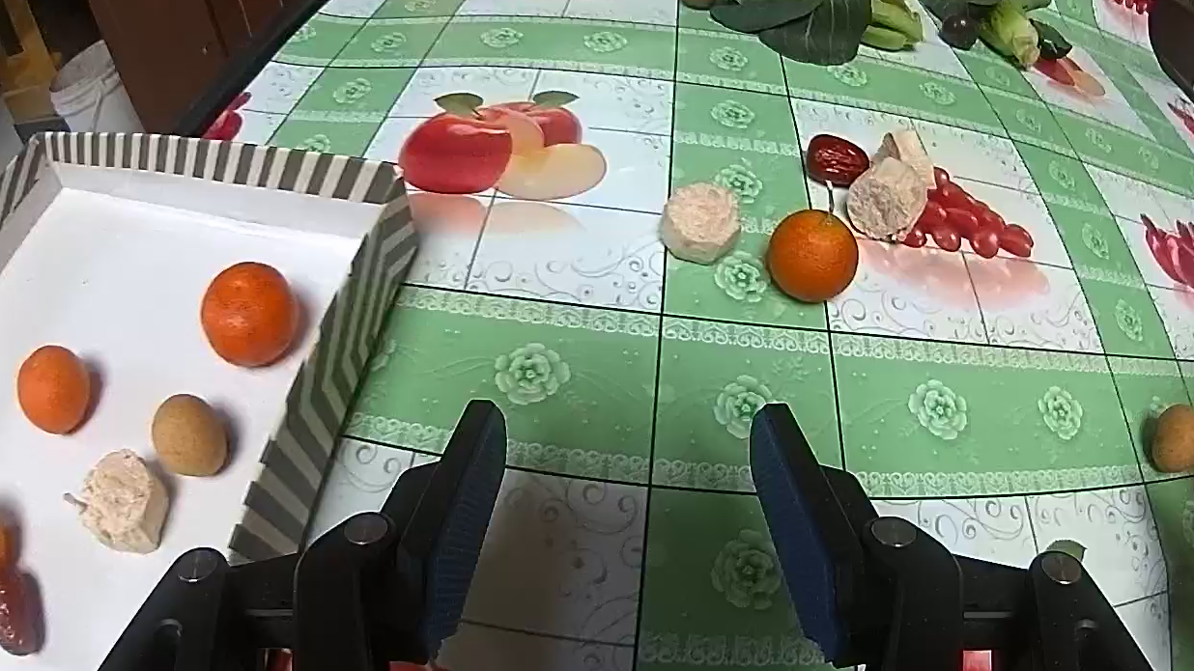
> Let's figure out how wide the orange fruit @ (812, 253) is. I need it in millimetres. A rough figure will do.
The estimated width of the orange fruit @ (812, 253) is 31 millimetres.
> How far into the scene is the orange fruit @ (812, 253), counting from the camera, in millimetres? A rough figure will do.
The distance from the camera to the orange fruit @ (812, 253) is 186 millimetres.
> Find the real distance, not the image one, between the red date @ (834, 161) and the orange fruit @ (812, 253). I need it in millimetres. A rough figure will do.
The red date @ (834, 161) and the orange fruit @ (812, 253) sit about 67 millimetres from each other.
